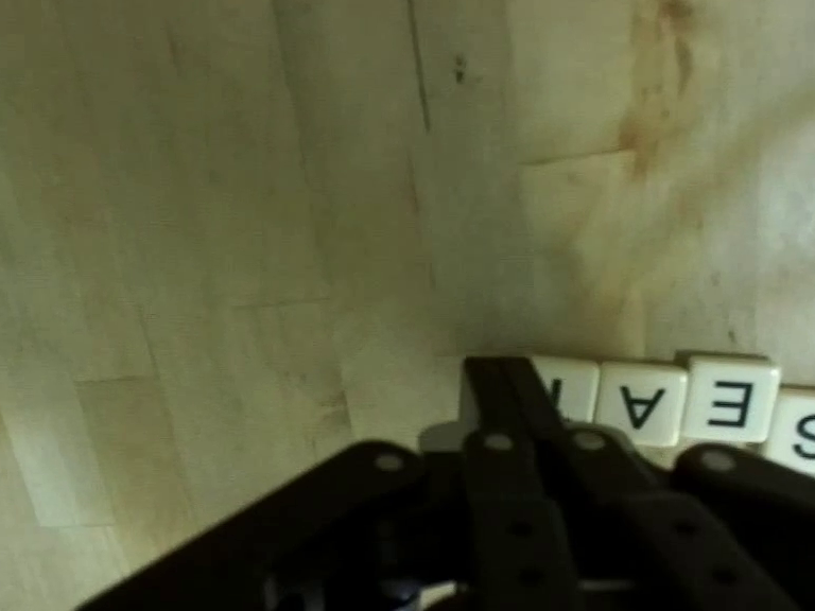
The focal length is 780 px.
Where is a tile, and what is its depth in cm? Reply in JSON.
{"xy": [641, 398], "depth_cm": 17.7}
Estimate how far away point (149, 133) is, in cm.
17.4
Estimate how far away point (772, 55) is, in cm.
15.1
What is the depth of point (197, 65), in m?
0.167
